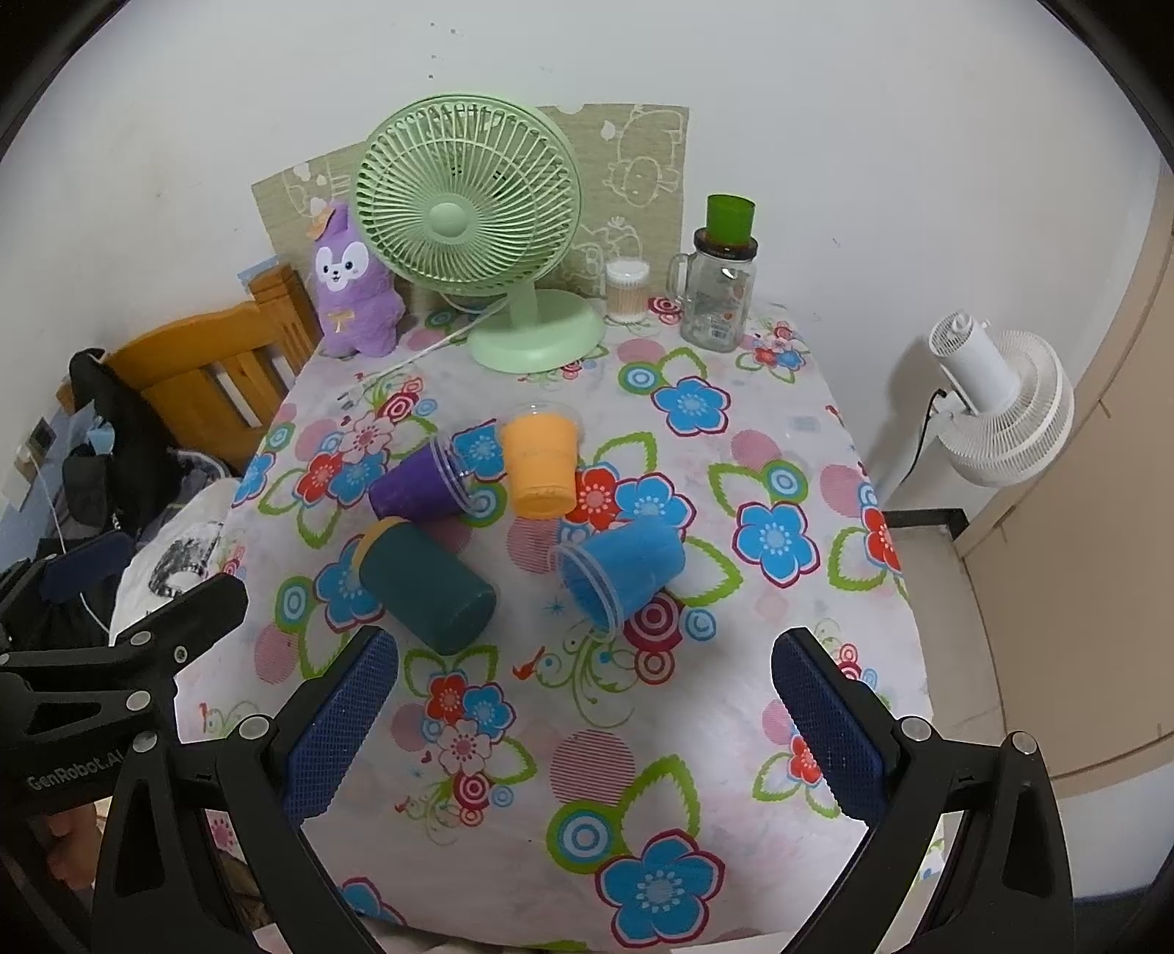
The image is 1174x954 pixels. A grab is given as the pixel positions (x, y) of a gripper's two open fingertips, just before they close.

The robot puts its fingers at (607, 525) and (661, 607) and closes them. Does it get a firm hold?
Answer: Yes

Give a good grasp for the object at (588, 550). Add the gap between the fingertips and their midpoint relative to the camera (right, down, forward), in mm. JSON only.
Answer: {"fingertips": [[591, 528], [660, 609]], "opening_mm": 80, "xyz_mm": [28, 46, 315]}

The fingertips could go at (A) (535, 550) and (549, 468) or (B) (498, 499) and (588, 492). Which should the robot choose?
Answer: B

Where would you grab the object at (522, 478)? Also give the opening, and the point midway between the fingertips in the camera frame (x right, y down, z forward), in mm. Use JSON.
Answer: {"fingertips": [[492, 487], [594, 477]], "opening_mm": 86, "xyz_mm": [-34, -16, 374]}

